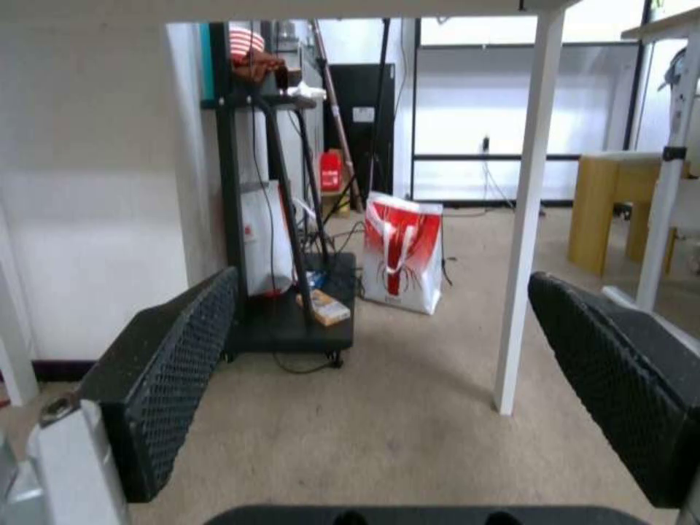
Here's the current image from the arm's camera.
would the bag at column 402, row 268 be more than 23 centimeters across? yes
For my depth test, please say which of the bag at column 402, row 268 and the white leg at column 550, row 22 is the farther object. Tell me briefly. Probably the bag.
